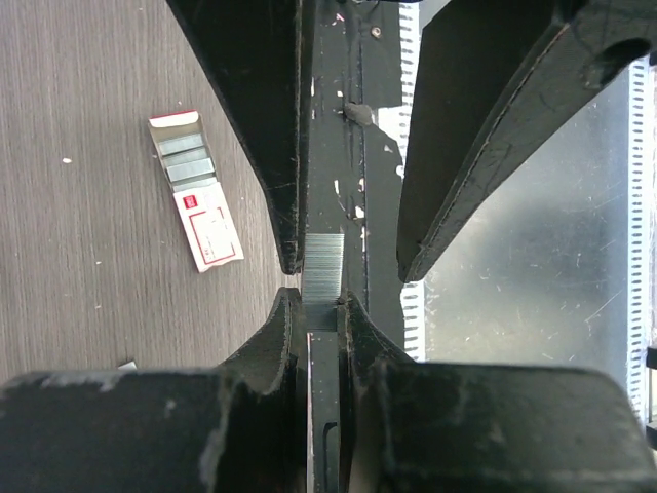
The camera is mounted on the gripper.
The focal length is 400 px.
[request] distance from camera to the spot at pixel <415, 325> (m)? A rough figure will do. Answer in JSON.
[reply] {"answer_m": 0.42}
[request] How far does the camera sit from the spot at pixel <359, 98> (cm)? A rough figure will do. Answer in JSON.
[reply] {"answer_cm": 39}
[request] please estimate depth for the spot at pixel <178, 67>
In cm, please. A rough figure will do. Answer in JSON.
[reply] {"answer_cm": 33}
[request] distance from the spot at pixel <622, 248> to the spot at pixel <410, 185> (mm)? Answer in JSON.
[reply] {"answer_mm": 559}
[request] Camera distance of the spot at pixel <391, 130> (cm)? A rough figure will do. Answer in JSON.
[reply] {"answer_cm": 40}
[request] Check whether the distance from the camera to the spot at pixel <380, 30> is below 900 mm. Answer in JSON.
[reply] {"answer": true}
